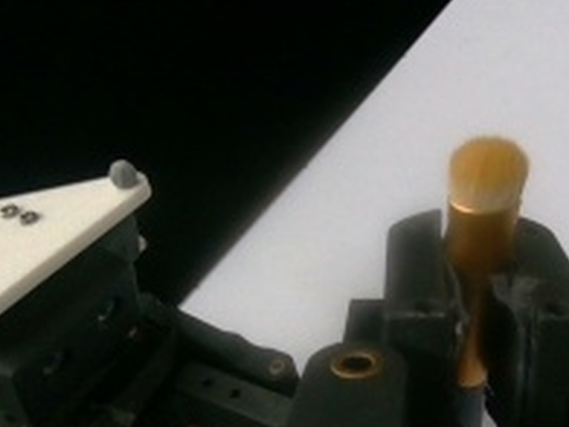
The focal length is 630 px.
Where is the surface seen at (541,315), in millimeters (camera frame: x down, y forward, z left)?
(12, 71, -30)

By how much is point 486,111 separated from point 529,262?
1.079 feet

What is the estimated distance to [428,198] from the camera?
1.236 ft

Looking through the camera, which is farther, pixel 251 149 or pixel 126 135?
pixel 251 149

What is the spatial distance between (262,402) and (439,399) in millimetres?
116

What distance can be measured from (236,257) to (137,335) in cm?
29.0

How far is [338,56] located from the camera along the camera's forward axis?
1.003m

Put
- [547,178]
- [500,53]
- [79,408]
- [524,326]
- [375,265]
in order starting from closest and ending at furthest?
[524,326], [79,408], [547,178], [375,265], [500,53]

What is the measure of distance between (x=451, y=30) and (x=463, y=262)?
17.51 inches

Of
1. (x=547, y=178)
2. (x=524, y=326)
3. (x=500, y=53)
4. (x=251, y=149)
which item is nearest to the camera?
(x=524, y=326)

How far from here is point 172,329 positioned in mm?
209

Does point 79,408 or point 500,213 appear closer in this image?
point 500,213

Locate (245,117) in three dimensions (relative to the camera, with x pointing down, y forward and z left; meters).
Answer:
(-0.135, 0.923, 0.050)

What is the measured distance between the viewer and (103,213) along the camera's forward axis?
0.553ft

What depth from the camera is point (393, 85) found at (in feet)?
1.642

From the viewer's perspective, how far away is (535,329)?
7.1 cm

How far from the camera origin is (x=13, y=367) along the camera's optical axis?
172mm

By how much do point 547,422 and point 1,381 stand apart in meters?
0.144

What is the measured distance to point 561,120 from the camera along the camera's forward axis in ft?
1.100

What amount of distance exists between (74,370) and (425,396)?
13.8cm

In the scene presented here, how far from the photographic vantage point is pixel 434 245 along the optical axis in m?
0.092

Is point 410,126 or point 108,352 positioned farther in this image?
point 410,126

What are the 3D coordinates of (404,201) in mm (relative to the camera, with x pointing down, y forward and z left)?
(-7, 391, -76)
